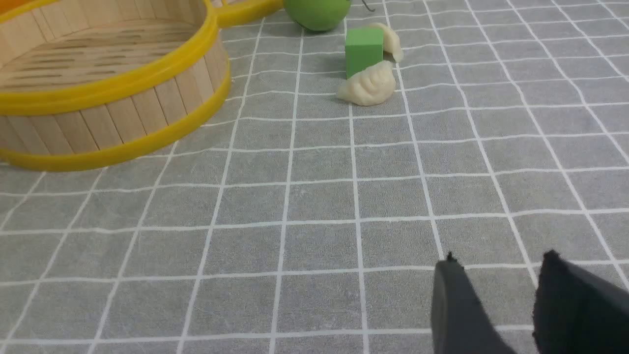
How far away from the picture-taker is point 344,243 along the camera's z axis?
281 millimetres

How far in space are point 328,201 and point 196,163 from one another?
112 millimetres

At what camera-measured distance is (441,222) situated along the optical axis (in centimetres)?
28.8

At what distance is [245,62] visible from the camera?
0.46m

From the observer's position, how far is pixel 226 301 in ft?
0.84

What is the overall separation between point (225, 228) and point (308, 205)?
58mm

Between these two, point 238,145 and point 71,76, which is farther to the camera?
point 71,76

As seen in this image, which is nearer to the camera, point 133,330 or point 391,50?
point 133,330

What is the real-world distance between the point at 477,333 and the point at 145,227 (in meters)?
0.26

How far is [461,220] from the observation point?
0.29 meters

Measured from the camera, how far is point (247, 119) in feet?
1.27

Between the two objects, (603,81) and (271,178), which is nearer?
(271,178)

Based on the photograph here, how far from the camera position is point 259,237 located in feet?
0.95

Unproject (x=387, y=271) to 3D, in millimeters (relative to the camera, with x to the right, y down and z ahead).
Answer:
(38, 51, 264)

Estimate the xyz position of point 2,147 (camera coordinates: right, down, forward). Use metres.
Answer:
(-0.251, -0.029, 0.348)

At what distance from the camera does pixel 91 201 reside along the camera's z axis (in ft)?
1.07

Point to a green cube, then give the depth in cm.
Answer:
[363,49], 39.8 cm

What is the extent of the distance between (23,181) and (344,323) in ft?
0.91
